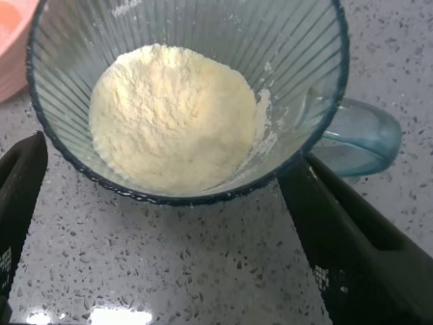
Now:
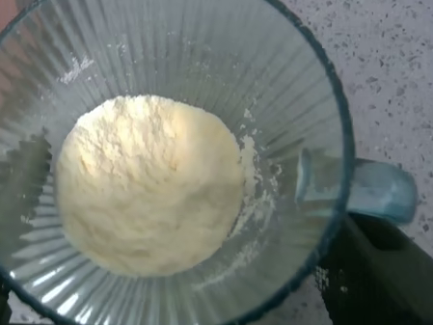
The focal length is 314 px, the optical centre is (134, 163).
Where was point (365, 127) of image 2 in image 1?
[382, 84]
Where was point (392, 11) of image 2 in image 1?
out of view
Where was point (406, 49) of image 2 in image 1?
[425, 11]
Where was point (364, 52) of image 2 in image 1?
[384, 14]
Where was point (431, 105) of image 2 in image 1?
out of view
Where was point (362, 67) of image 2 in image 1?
[381, 28]
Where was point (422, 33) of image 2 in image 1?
out of view
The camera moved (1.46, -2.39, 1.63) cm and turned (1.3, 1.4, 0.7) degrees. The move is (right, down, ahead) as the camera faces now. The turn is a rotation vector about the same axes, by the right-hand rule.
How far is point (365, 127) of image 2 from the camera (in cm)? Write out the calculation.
In image 1: (382, 84)
Lens distortion: small
Without the rotation = (382, 84) rotated by (-1.3, -1.4, -0.7) degrees = (368, 90)
Disparity in y = 90 - 127 = -37 px
Pixels from centre = 90 - 163 = -73 px
Depth = (focal length · move down - pixels from centre · move ahead) / disparity = (314 · (-2.39) - (-73) · 1.63) / (-37) = (-750.46 - (-118.99)) / (-37) = -631.47 / (-37) = 17.1 cm
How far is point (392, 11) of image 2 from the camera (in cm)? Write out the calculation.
In image 1: out of view, so can't triangulate
Depth ≈ 17.9 cm
